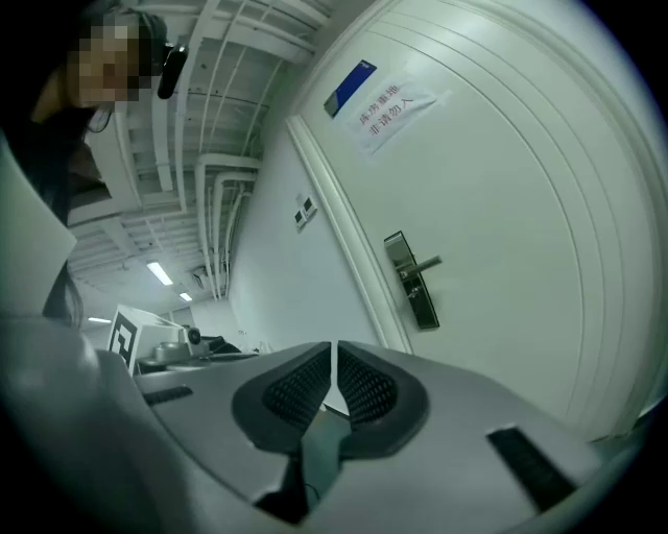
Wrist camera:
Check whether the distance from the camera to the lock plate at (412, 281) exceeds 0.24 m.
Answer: Yes
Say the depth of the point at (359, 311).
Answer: 0.678 m
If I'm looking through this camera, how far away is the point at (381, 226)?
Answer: 0.527 m
